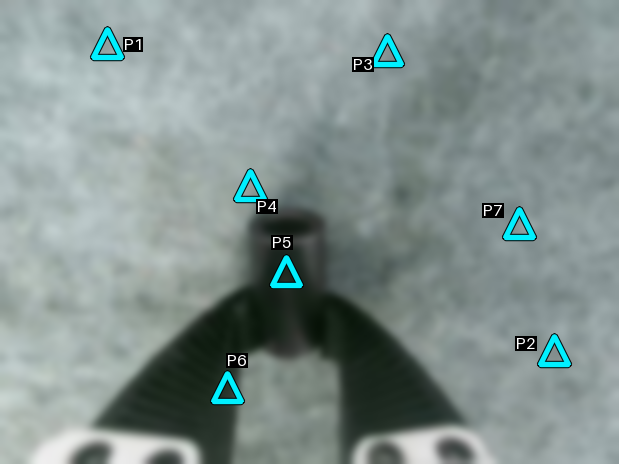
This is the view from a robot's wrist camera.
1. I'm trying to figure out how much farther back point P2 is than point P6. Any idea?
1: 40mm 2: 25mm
1: 40mm
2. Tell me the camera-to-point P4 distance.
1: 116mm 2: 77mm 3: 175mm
1: 116mm
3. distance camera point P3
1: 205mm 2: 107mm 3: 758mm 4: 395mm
2: 107mm
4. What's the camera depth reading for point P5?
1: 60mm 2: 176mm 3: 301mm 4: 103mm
4: 103mm
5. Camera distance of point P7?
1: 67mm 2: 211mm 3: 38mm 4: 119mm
4: 119mm
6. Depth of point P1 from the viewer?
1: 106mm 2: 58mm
1: 106mm
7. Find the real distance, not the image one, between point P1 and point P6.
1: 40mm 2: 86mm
2: 86mm
